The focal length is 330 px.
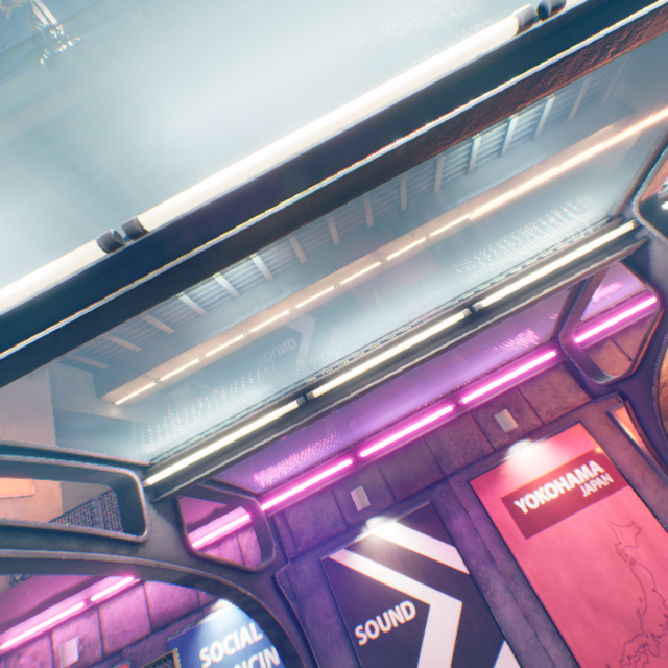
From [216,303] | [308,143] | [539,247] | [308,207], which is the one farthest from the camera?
[539,247]

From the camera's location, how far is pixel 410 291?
31656 mm

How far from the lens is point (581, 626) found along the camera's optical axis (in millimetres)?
5914

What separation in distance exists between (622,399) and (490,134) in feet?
43.0

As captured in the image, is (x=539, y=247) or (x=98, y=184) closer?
(x=98, y=184)

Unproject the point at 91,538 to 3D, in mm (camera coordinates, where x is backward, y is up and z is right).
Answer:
(-3244, -1982, -2357)

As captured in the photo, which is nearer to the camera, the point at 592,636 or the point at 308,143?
the point at 308,143

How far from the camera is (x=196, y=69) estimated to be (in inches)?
328

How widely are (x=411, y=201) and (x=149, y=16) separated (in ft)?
36.9

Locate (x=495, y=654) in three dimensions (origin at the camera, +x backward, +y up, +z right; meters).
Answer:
(-6.00, -5.77, 2.90)

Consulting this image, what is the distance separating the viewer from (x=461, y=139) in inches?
74.7

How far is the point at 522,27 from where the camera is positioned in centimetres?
163

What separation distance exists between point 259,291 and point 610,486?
13673 millimetres

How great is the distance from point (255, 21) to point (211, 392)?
40415mm

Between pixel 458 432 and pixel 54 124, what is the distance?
11.7 meters

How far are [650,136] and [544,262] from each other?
62.2 feet

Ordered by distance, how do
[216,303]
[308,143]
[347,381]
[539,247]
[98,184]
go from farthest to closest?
[539,247], [216,303], [98,184], [347,381], [308,143]

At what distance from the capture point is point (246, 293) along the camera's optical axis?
51.6 feet

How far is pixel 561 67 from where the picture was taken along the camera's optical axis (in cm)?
178

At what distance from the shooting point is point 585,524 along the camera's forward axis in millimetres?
6414

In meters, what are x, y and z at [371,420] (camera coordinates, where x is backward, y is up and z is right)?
(-8.03, -2.07, 0.89)

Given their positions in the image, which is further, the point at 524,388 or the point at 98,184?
the point at 98,184

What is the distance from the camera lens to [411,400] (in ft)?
26.3
